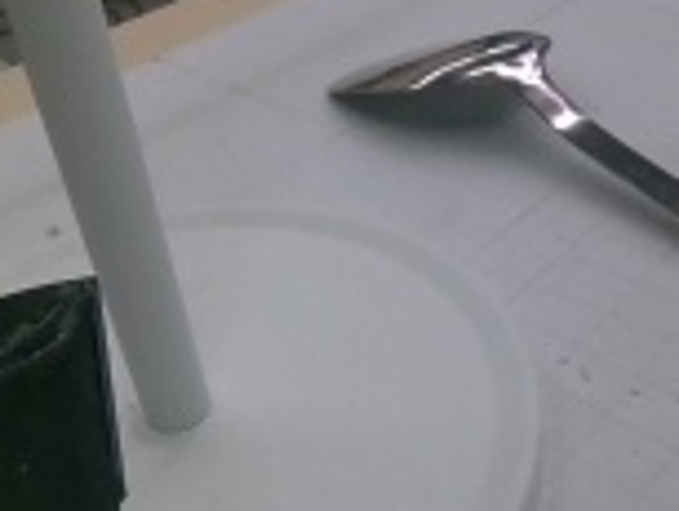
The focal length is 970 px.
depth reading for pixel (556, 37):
489 millimetres
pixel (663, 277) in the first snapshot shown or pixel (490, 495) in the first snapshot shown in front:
Pixel (490, 495) in the first snapshot shown
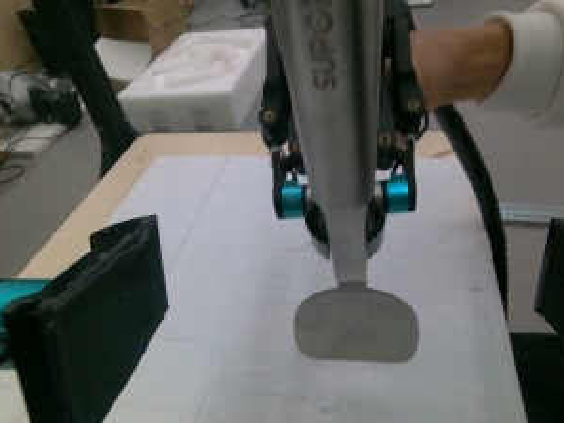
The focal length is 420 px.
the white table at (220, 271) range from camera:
490 millimetres
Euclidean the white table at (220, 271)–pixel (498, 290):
306 millimetres
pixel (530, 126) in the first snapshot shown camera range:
419 millimetres
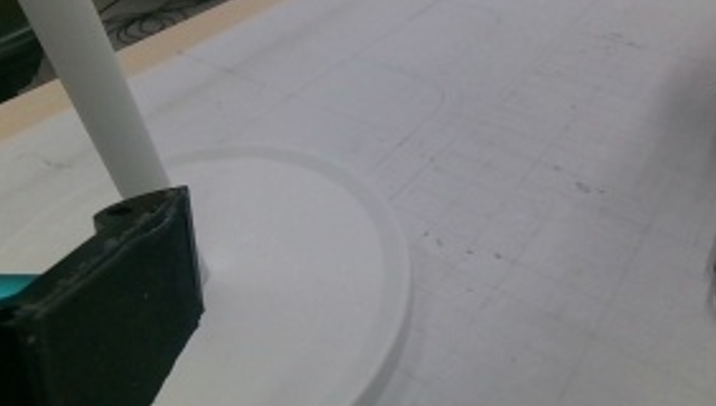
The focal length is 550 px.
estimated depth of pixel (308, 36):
470 millimetres
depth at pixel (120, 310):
74 millimetres
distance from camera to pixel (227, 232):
287 millimetres
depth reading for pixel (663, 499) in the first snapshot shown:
252 millimetres
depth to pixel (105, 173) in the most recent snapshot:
351 millimetres
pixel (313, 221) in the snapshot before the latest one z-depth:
186 millimetres
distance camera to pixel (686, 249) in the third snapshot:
262 millimetres
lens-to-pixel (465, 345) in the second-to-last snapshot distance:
373 millimetres
